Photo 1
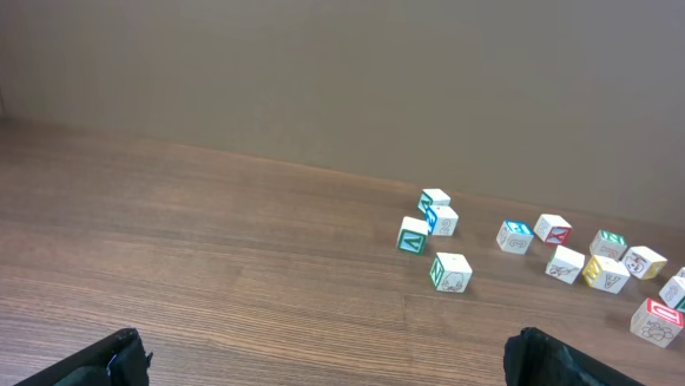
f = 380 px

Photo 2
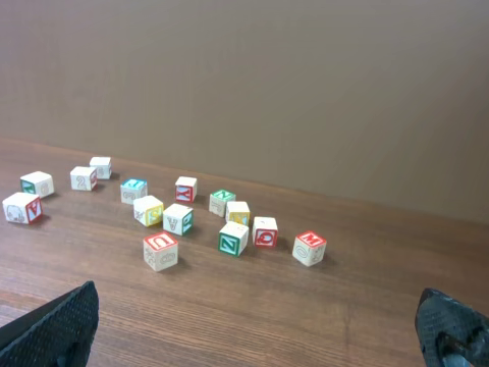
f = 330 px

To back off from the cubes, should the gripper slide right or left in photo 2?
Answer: right
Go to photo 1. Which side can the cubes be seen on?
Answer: right
